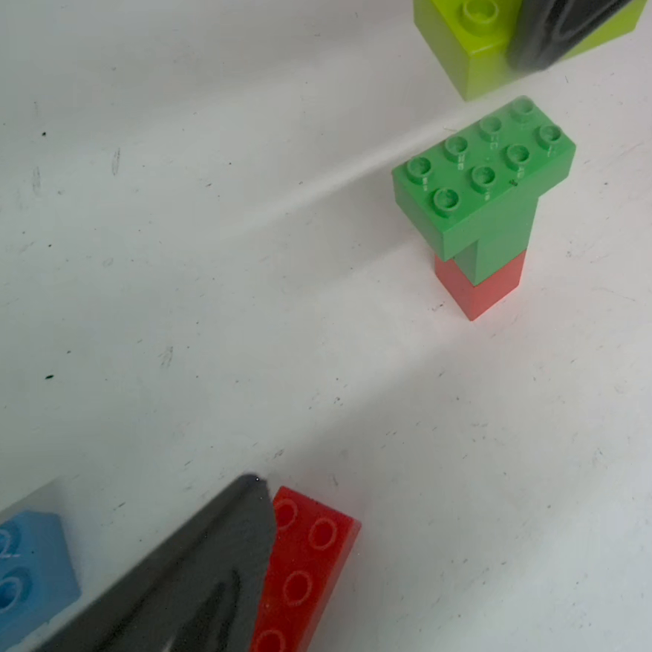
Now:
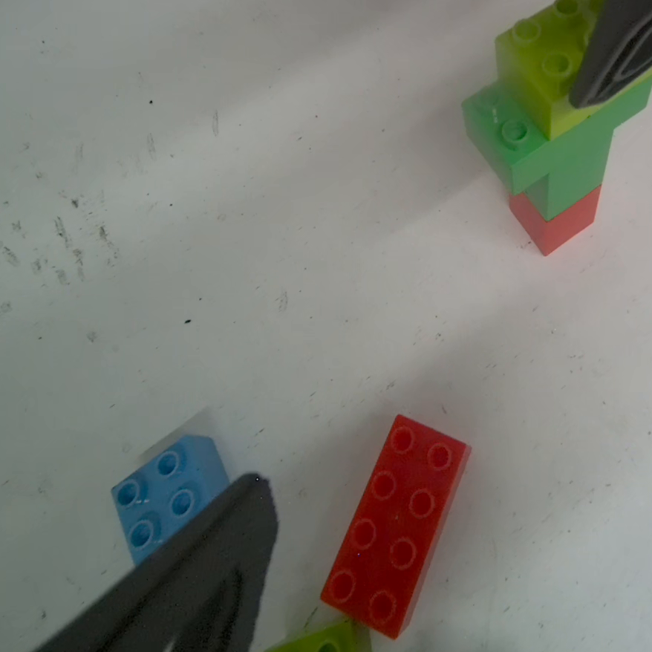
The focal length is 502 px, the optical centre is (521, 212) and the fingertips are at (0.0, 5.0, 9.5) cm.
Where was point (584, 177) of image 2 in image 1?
[510, 244]
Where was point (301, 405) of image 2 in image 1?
[173, 475]
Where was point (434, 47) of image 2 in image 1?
[360, 106]
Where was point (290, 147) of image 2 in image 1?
[197, 193]
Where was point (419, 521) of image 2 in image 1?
[292, 609]
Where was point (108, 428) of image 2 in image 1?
out of view
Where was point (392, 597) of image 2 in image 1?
out of view
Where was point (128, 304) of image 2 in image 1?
out of view
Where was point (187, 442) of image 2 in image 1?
[24, 519]
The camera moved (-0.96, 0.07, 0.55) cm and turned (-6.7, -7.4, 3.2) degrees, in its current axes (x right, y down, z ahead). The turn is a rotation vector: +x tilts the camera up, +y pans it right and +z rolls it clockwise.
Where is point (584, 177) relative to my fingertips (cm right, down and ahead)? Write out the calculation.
In image 1: (510, 244)
Lens distortion: small
Without the rotation = (510, 244) rotated by (6.7, 7.4, -3.2) degrees = (575, 184)
Parallax in x = 575 - 584 = -9 px, too small to triangulate
Depth: about 20.6 cm
Right of the camera = (x - centre x) * depth / focal length = (584 - 521) * 20.6 / 502 = 2.6 cm
Down from the camera = (y - centre y) * depth / focal length = (177 - 212) * 20.6 / 502 = -1.4 cm
From the fingertips = (right, down, depth) - fingertips = (2.6, -1.4, 20.6) - (0.0, 5.0, 9.5) = (2.6, -6.4, 11.1) cm
Between the fingers? no
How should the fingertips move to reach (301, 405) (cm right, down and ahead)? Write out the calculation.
In image 1: (173, 475)
Lens distortion: small, but non-square pixels can throw off triangulation
Depth: about 22.7 cm
Right of the camera: about -9.9 cm
Down from the camera: about 8.2 cm
From the fingertips = (right, down, depth) - fingertips = (-9.9, 8.2, 22.7) - (0.0, 5.0, 9.5) = (-9.9, 3.2, 13.2) cm
Between the fingers? no
